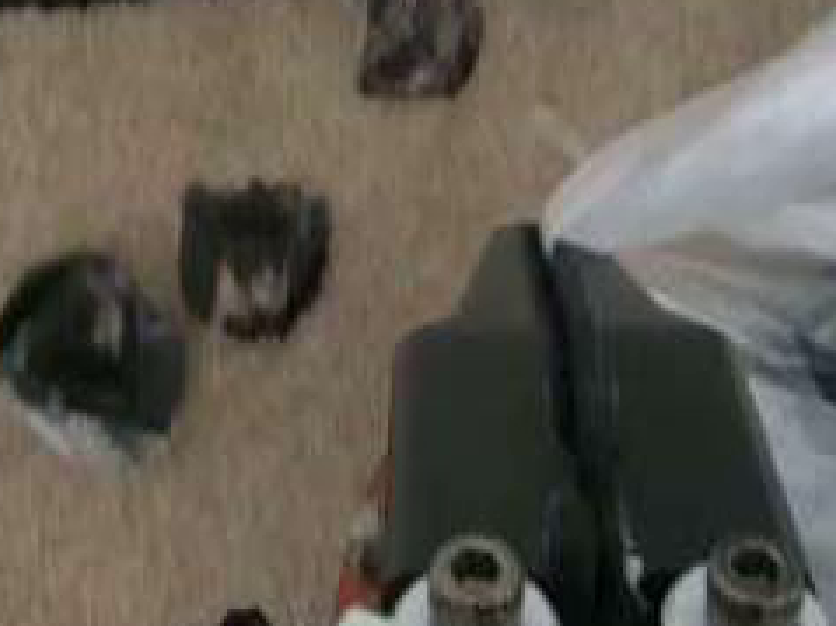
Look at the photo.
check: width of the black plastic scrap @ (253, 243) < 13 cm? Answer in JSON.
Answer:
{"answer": true}
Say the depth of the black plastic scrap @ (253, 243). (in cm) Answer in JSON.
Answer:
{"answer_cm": 48.9}
